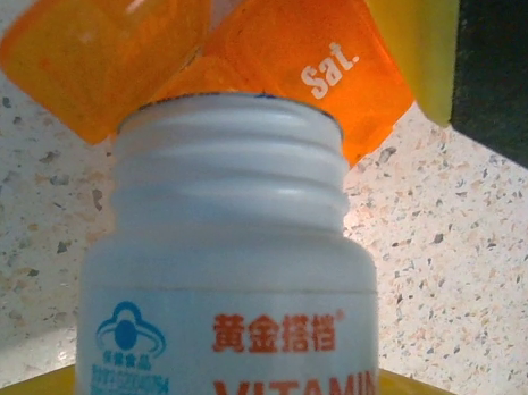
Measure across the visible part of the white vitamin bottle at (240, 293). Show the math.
Actual size ~ 4.0 cm
Opposite edges: (82, 293), (375, 293)
Size in the image = 375 - 82 = 293 px
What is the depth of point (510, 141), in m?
0.062
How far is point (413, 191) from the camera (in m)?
0.132
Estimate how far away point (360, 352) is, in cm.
5.7
